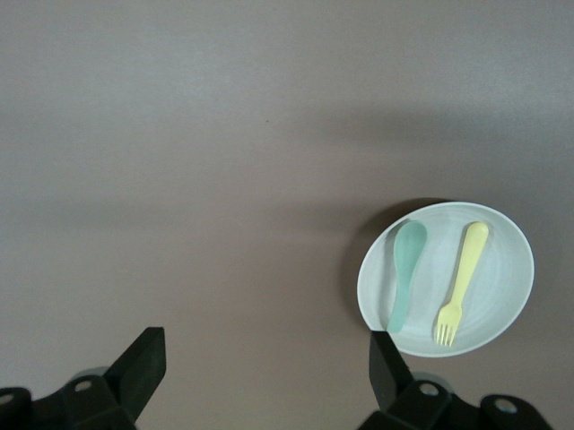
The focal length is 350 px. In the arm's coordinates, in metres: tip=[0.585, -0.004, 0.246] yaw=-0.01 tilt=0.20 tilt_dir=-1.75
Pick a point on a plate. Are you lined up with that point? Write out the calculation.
Plate: at (499, 290)
Where the gripper would land: (287, 213)
Gap right in the picture ≈ 0.256 m
Gap up in the picture ≈ -0.100 m
Picture right, in the arm's axes = (cos(yaw), sin(yaw)) = (cos(-0.01), sin(-0.01)) = (1.000, -0.010)
Picture up, in the arm's axes = (-sin(yaw), cos(yaw)) = (0.010, 1.000)
Move = gap right * picture right + gap up * picture up = 0.256 * (1.000, -0.010) + (-0.100) * (0.010, 1.000) = (0.255, -0.103) m
New position = tip + move = (0.585, -0.004) + (0.255, -0.103) = (0.840, -0.107) m
Length of the move = sqrt(0.255^2 + (-0.103)^2) = 0.275 m
Lined up (within 0.02 m)? 0.275 >= 0.02, so no
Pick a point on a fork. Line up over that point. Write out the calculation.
Fork: at (477, 232)
Where the gripper would land: (287, 213)
Gap right in the picture ≈ 0.216 m
Gap up in the picture ≈ -0.023 m
Picture right, in the arm's axes = (cos(yaw), sin(yaw)) = (cos(-0.01), sin(-0.01)) = (1.000, -0.010)
Picture up, in the arm's axes = (-sin(yaw), cos(yaw)) = (0.010, 1.000)
Move = gap right * picture right + gap up * picture up = 0.216 * (1.000, -0.010) + (-0.023) * (0.010, 1.000) = (0.216, -0.025) m
New position = tip + move = (0.585, -0.004) + (0.216, -0.025) = (0.801, -0.029) m
Length of the move = sqrt(0.216^2 + (-0.025)^2) = 0.217 m
Lined up to begin with (within 0.02 m)? 0.217 >= 0.02, so no
